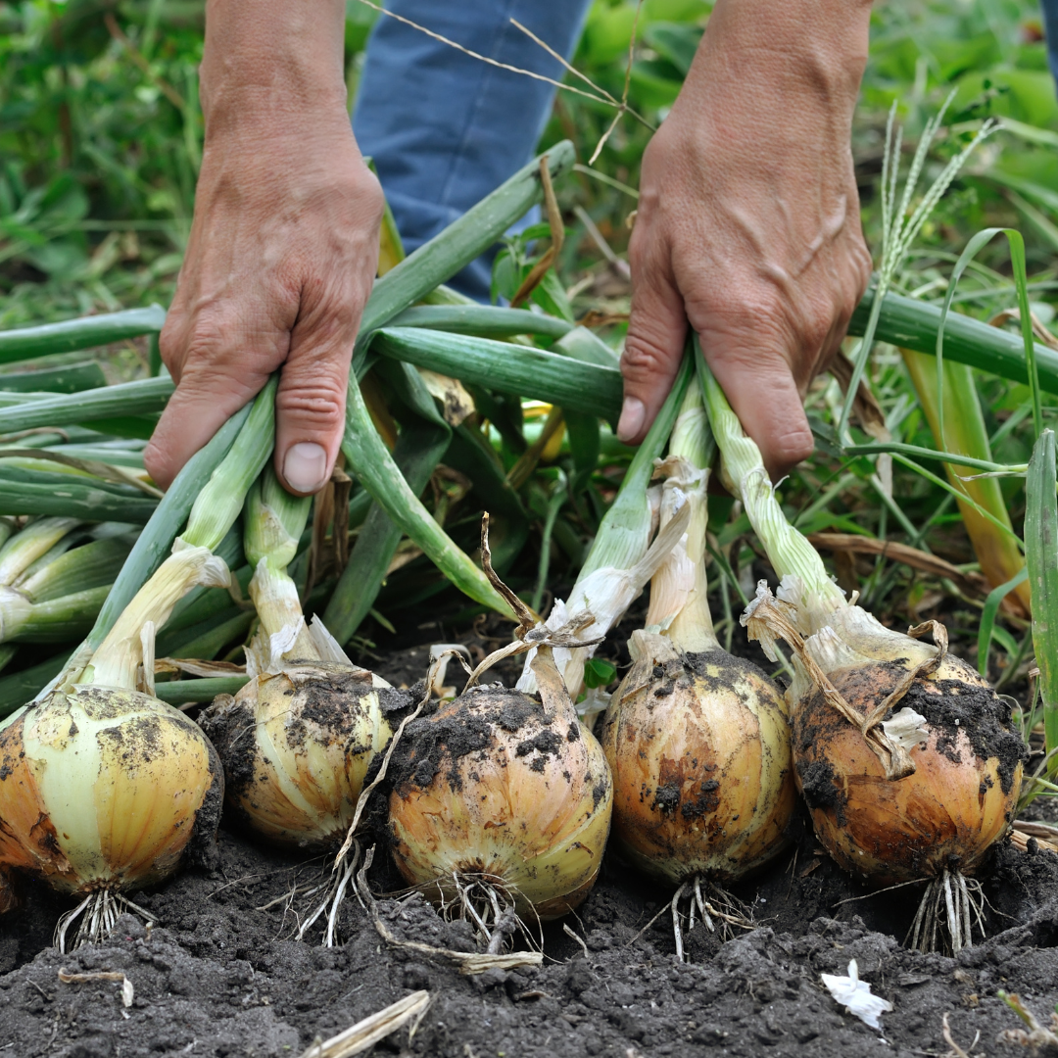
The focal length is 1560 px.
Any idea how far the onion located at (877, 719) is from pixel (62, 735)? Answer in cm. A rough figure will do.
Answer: 26 cm
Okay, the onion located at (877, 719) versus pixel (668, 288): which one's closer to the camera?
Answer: The onion located at (877, 719)
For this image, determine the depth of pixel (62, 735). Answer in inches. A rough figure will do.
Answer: 20 in
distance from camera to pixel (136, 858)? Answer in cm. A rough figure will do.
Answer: 51 cm
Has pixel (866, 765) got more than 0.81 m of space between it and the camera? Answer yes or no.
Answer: No
